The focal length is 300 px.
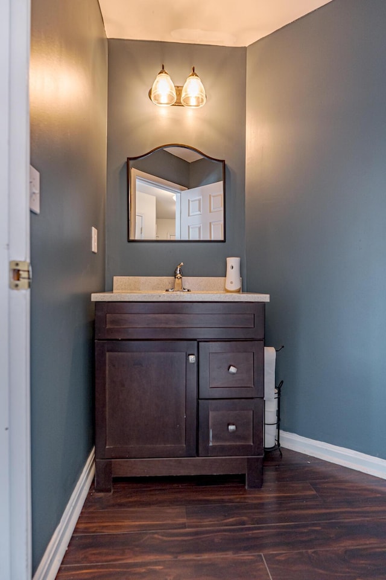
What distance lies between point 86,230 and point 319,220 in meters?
1.22

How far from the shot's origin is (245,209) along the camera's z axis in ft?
6.21

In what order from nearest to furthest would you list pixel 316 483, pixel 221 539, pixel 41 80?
pixel 41 80
pixel 221 539
pixel 316 483

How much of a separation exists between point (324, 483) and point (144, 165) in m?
1.95

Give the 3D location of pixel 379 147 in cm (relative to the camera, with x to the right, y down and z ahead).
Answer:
(91, -70, 148)

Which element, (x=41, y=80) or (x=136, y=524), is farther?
(x=136, y=524)

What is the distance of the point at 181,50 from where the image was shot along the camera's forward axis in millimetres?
1858

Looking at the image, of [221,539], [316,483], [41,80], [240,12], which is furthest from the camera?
[240,12]

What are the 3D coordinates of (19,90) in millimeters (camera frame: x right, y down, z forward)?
(-395, -453, 686)

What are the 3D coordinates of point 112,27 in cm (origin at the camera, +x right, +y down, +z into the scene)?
(-47, -152, 174)

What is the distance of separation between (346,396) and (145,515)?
111 centimetres

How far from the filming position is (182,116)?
1865mm

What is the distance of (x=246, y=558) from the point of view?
99 cm

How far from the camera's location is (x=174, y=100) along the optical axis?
5.90 feet

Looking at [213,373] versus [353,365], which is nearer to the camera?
[213,373]

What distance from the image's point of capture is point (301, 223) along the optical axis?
1.70 meters

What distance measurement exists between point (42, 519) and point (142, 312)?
740mm

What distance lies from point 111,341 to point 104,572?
2.47 feet

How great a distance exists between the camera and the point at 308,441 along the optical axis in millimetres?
1662

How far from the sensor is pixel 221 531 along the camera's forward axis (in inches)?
43.5

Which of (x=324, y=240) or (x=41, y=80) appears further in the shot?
(x=324, y=240)

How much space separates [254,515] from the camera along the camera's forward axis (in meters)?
1.19

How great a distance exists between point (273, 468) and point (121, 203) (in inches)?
66.9
